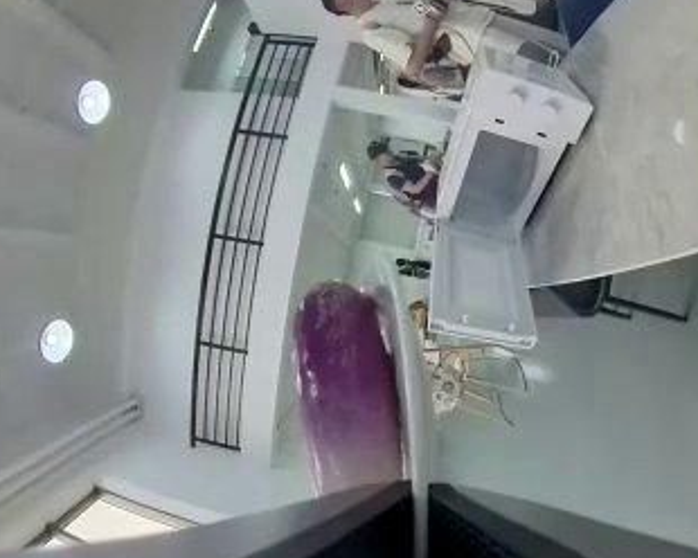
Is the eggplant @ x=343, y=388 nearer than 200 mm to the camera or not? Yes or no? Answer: Yes
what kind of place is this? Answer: it's a bright indoor room with white walls, round ceiling lights and a black railing up high.
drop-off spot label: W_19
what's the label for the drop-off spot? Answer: the drop-off spot is labelled W_19.
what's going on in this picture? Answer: a gripper is holding a purple, eggplant-like object up against the edge of something pale and thin, with a white toy-like oven, a table and a couple of people in the bright room behind it.
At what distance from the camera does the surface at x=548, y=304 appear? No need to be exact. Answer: 895 mm
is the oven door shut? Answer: no, it's open
